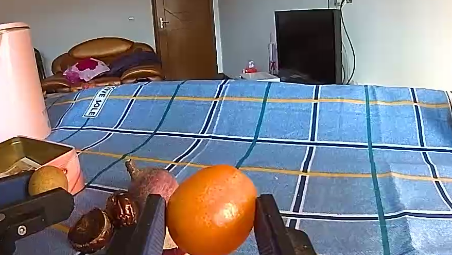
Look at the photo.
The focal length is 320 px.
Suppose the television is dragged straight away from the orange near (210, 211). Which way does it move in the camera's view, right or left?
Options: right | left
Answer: right
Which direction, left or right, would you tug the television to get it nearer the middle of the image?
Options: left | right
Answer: left
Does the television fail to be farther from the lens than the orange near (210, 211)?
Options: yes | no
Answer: no
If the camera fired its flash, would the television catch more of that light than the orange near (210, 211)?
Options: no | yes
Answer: no
